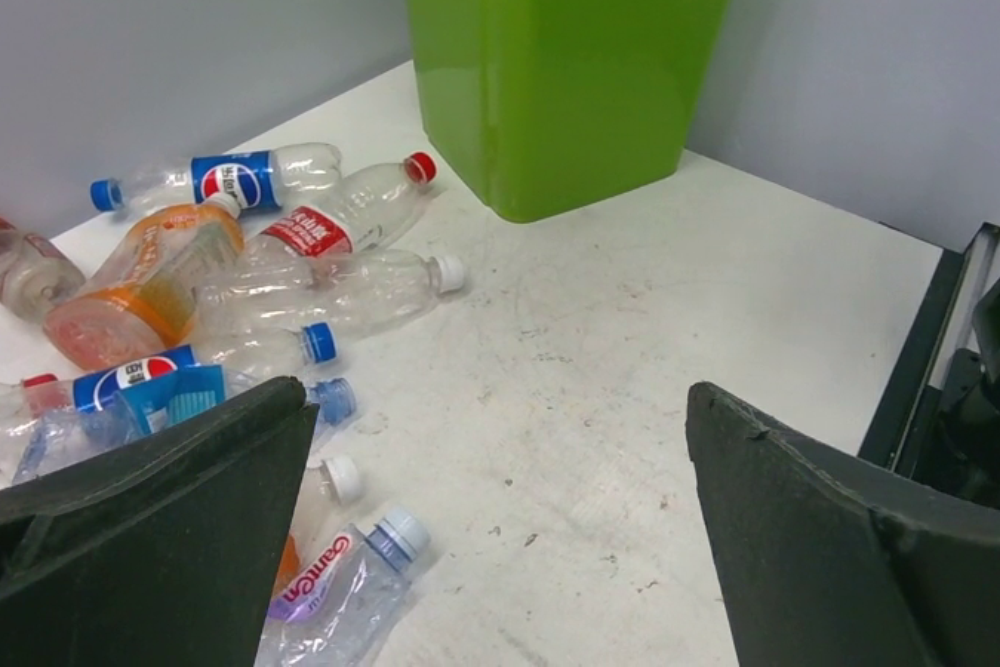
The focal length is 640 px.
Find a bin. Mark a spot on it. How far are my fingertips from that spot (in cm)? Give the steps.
Where the fingertips would meet: pixel (494, 392), depth ≈ 14.9 cm
Bin: pixel (560, 40), depth ≈ 51.8 cm
Forward = object depth - fingertip depth = 51.8 - 14.9 = 36.9 cm
Right of the fingertips ≈ 4.1 cm
Down from the fingertips ≈ -24.2 cm
Total distance = sqrt(forward^2 + right^2 + down^2) = sqrt(36.9^2 + 4.1^2 + (-24.2)^2) = 44.3 cm
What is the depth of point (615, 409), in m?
0.498
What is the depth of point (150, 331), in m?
0.454
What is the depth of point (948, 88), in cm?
62.5
